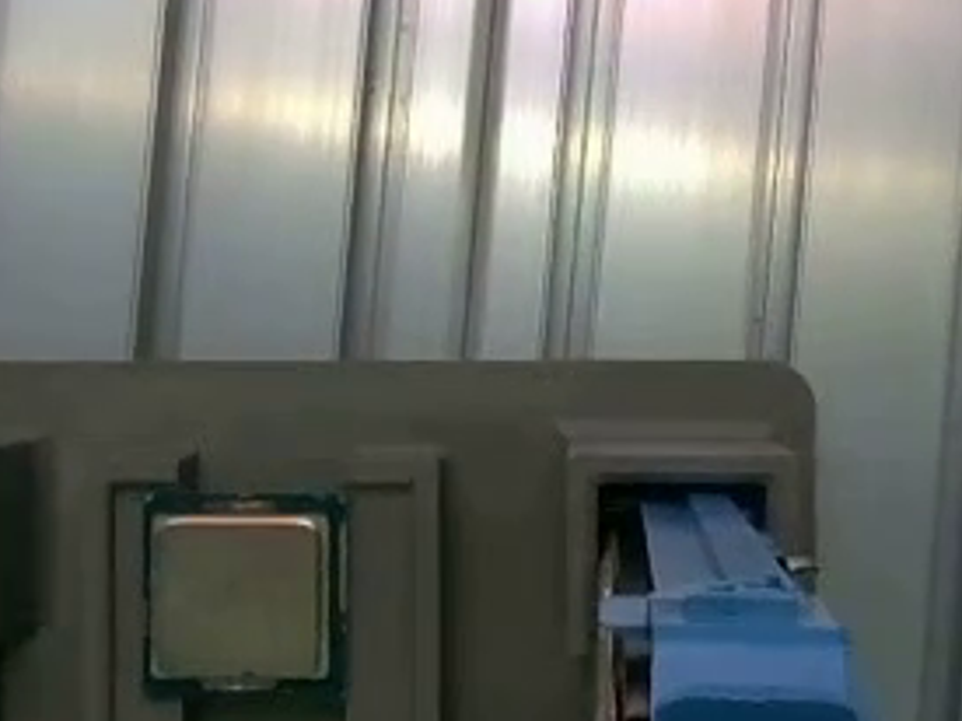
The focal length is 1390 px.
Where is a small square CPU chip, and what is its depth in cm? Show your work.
Pixel: (239, 568)
Edges: (244, 498), (244, 691)
Apparent span = 691 - 498 = 193 px
True span ≈ 3.5 cm
Distance = focal length * true span / apparent span = 1390 * 3.5 / 193 = 25.2 cm
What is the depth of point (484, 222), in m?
0.273
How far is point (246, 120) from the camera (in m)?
0.273
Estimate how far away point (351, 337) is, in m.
0.271
